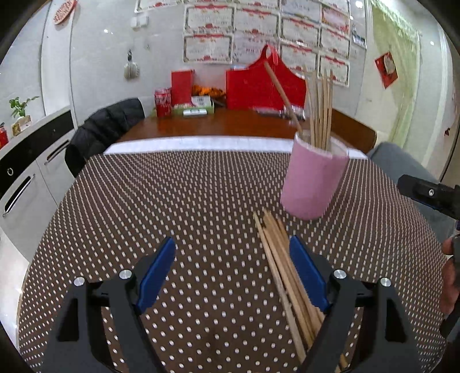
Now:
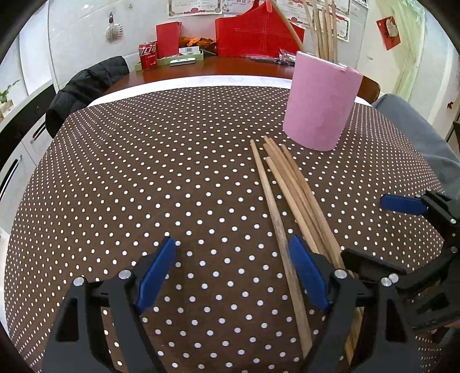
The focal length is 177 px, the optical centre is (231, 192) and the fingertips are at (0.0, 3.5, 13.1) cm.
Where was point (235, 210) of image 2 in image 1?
[239, 272]
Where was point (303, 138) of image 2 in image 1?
[295, 211]
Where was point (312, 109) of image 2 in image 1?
[303, 190]
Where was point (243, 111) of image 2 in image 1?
[248, 180]
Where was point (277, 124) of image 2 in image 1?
[276, 195]
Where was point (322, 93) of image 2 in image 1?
[312, 178]
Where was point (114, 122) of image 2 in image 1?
[135, 179]
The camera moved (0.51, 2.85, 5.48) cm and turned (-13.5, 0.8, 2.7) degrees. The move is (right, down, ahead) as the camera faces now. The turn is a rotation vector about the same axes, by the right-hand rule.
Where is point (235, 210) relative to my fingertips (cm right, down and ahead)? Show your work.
Match in image 1: (239, 272)
Lens distortion: too large to triangulate
Estimated depth ≈ 13.9 cm
Right of the camera = (x - centre x) * depth / focal length = (235 - 231) * 13.9 / 177 = 0.3 cm
Down from the camera = (y - centre y) * depth / focal length = (210 - 192) * 13.9 / 177 = 1.4 cm
From the fingertips = (right, down, depth) - fingertips = (0.3, 1.4, 13.9) - (0.0, 3.5, 13.1) = (0.3, -2.1, 0.8) cm
Would the fingertips close on that exact spot? maybe
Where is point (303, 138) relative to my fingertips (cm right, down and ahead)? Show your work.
Match in image 1: (295, 211)
Lens distortion: too large to triangulate
Estimated depth ≈ 19.2 cm
Right of the camera ≈ 8.5 cm
Down from the camera ≈ -6.4 cm
From the fingertips = (right, down, depth) - fingertips = (8.5, -6.4, 19.2) - (0.0, 3.5, 13.1) = (8.5, -9.9, 6.1) cm
Would the fingertips close on that exact spot? no
